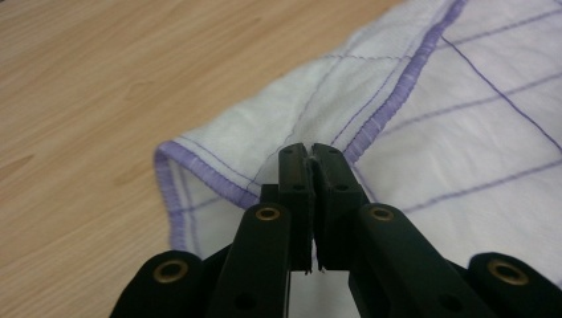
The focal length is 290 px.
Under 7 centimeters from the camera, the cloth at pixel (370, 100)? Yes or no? no
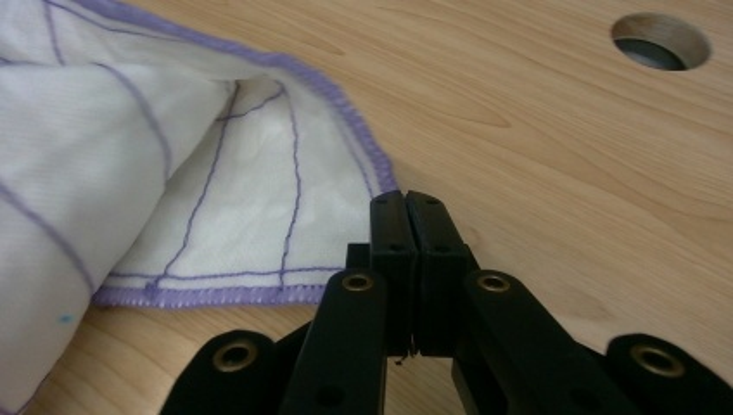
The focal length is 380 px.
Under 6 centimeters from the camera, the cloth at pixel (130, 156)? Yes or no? no
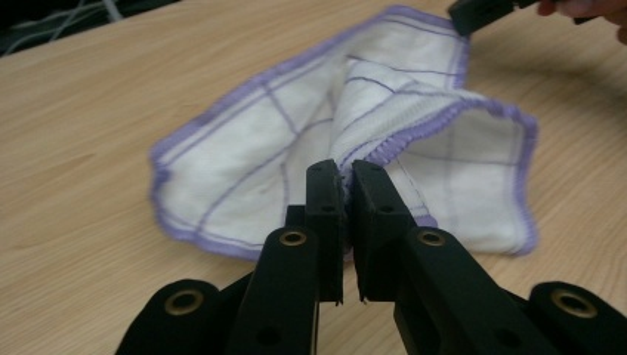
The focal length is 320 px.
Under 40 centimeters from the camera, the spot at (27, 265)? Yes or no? yes
